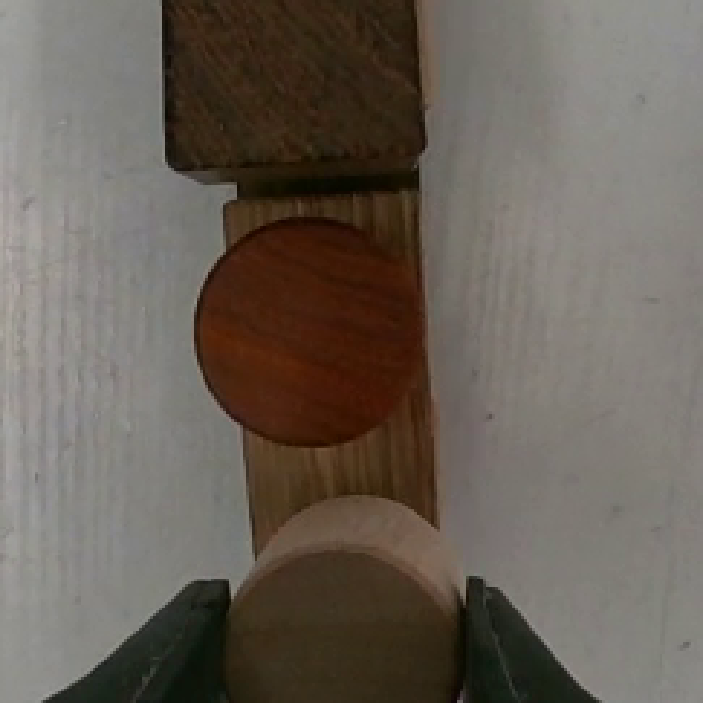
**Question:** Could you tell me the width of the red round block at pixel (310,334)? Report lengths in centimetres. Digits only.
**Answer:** 3

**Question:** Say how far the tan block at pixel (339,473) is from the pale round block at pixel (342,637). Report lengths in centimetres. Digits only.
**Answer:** 5

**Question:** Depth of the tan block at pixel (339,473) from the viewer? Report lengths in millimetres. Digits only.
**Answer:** 176

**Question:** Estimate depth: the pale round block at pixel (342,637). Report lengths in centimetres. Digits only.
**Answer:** 13

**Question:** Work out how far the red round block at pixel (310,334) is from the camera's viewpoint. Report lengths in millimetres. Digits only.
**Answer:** 143

